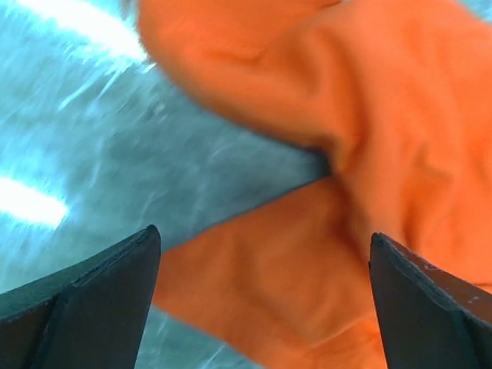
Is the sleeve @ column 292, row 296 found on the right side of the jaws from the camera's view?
Yes
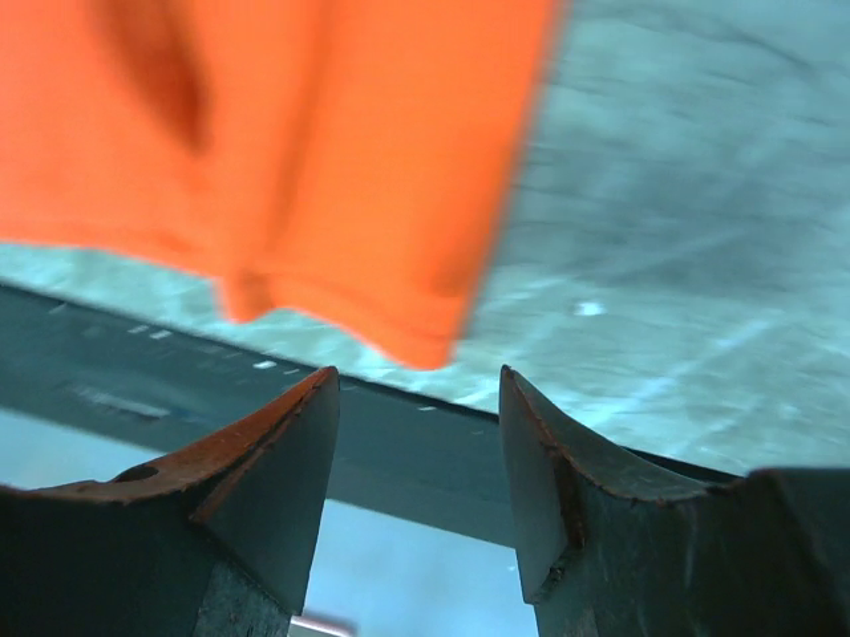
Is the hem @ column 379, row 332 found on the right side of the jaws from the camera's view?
No
